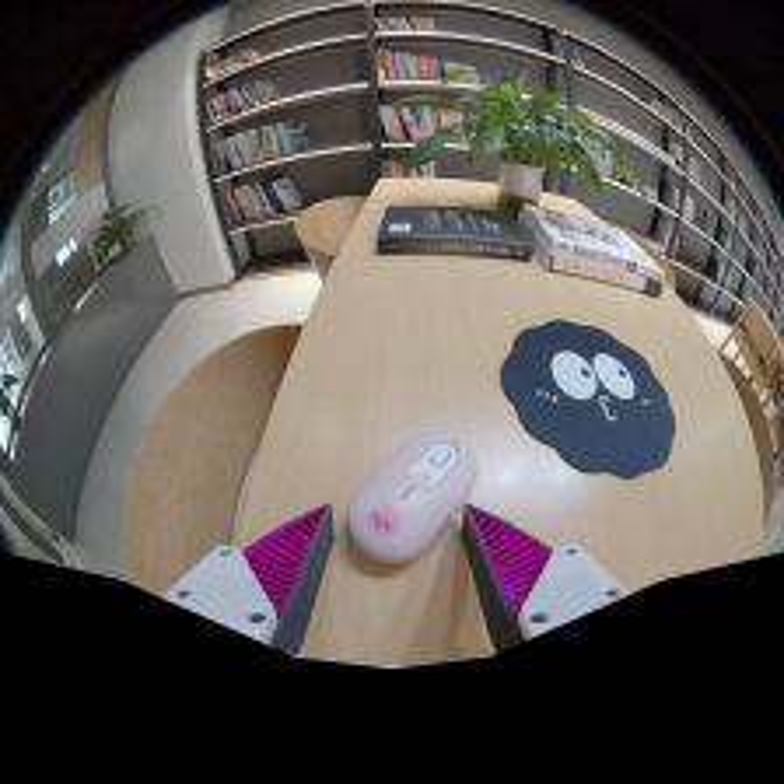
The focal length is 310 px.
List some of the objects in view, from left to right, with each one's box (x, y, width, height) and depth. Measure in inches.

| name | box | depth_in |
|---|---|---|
| wooden chair | [122, 326, 179, 269] | 12.8 |
| wooden chair | [294, 196, 70, 84] | 30.1 |
| pink computer mouse | [346, 434, 130, 130] | 7.0 |
| black book | [378, 206, 154, 53] | 17.3 |
| black mouse pad | [500, 322, 176, 158] | 10.3 |
| white book | [518, 206, 144, 74] | 15.6 |
| white book | [532, 234, 133, 64] | 15.6 |

